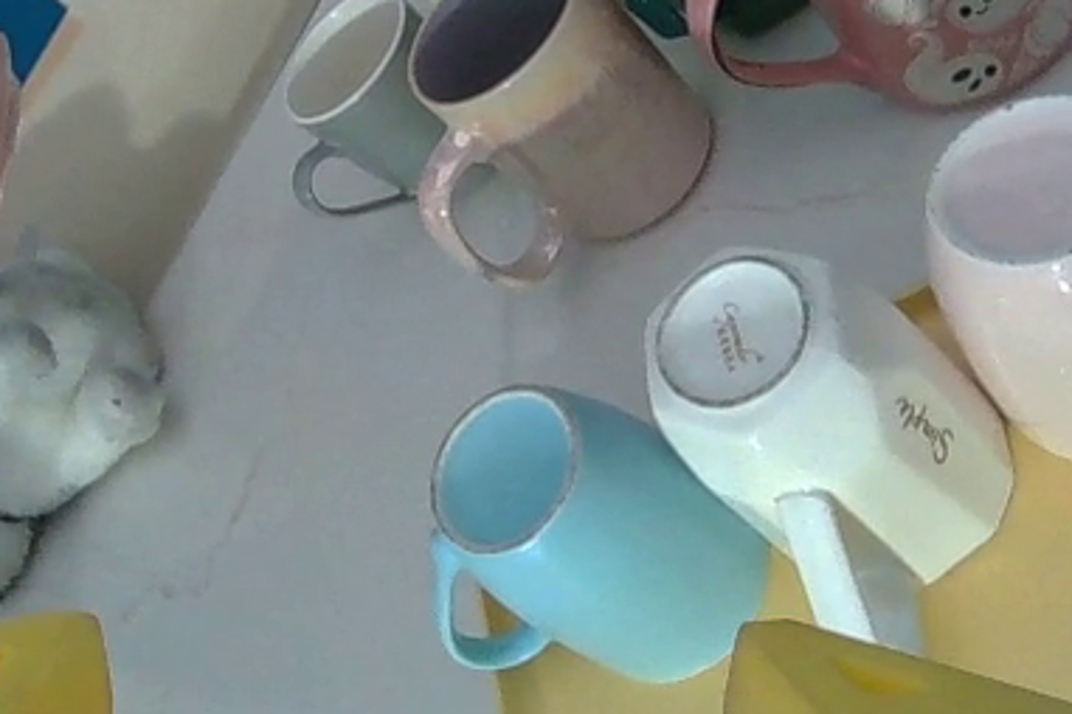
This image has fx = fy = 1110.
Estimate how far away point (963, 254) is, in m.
0.284
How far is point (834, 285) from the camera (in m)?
0.300
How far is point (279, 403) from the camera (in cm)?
62.1
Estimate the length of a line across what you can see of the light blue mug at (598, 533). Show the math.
Real span: about 8.7 cm
Edges: (590, 658), (607, 406)
Apparent span = sqrt((607 - 590)^2 + (658 - 406)^2) = 253 px
